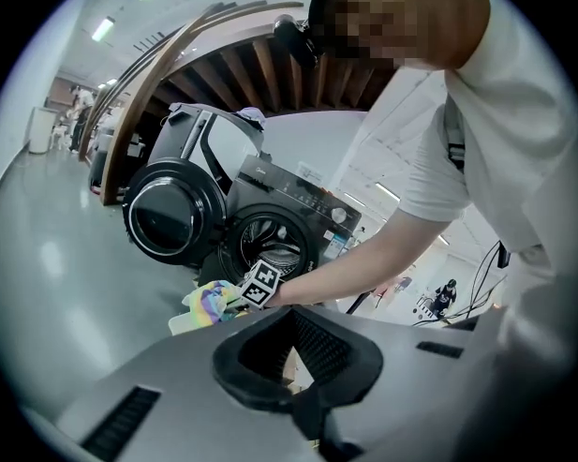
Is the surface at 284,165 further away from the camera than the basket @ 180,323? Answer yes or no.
yes
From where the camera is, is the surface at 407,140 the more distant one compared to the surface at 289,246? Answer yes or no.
yes
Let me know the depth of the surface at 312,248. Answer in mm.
It's 627 millimetres away.
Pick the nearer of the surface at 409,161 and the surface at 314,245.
The surface at 314,245, I think.
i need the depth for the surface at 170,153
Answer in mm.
It's roughly 649 millimetres from the lens.
